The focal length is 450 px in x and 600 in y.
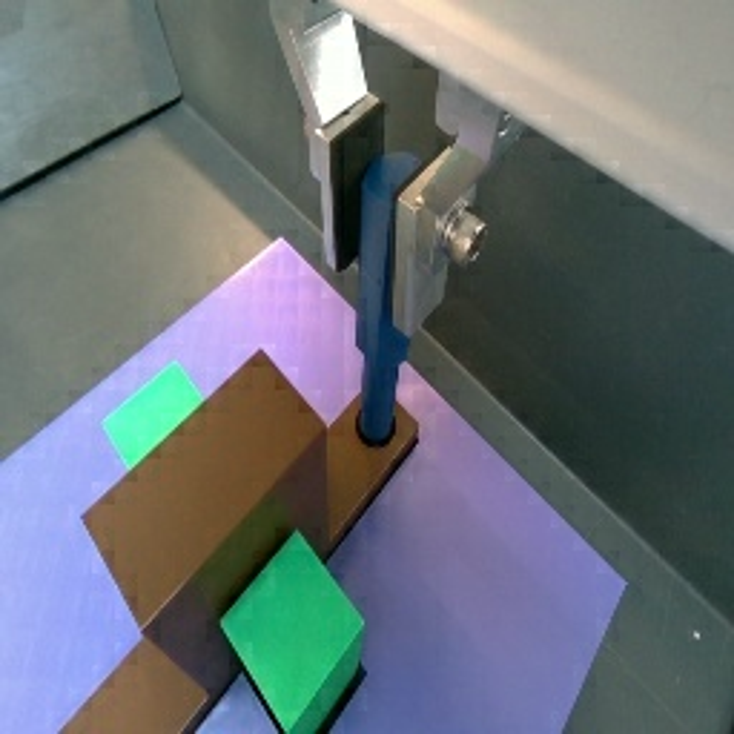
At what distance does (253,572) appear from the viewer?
136 mm

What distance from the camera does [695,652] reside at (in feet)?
0.762

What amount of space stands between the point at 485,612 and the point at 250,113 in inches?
13.24

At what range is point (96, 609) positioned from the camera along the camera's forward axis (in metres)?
0.178

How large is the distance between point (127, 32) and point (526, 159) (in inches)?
14.96

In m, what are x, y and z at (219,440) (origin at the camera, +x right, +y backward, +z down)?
(-0.039, -0.126, 0.016)

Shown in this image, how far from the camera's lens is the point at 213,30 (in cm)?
37.3

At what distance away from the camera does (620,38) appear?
0.058 m

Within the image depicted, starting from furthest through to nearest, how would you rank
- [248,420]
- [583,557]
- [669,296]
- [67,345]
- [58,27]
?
[58,27] → [67,345] → [669,296] → [583,557] → [248,420]

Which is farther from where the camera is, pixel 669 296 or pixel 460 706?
pixel 669 296

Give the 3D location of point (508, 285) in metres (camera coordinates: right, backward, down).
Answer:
(0.091, -0.271, -0.037)

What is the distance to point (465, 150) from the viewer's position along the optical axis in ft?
0.360

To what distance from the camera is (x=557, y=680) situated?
0.571ft

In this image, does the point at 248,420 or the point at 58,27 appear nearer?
the point at 248,420

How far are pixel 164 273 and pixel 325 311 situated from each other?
152 millimetres

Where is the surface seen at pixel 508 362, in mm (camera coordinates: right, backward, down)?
(96, -285, -2)

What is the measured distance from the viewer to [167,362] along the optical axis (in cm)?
23.4

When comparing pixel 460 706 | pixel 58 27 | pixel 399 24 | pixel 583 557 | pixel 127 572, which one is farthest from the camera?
pixel 58 27

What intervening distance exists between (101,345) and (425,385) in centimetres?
22.1

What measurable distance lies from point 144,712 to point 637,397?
0.253m

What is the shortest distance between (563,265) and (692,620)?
0.160 metres

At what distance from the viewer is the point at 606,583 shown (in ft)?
0.629

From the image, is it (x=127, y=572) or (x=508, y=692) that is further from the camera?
(x=508, y=692)
